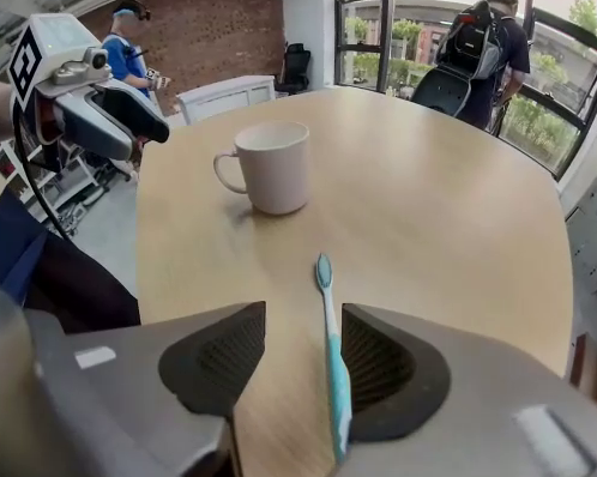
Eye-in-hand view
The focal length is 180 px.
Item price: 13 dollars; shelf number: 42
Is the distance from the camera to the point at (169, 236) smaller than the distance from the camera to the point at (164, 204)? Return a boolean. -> True
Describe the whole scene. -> A light wooden table holds a mug and a toothbrush, with a gripper reaching in from the bottom and another device at the upper left. Two people stand in the background, one in a blue top and one by the windows with a backpack-like pack. There is a brick wall behind, and greenery is visible outside.
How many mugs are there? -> One mug
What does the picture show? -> A gripper's jaws are on either side of a teal and white toothbrush on a wooden table, with a pale mug behind it.
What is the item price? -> The item price is 13 dollars.
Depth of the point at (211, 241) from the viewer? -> ~0.195 m
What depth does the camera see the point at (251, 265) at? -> ~0.176 m
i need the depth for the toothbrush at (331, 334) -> ~0.132 m
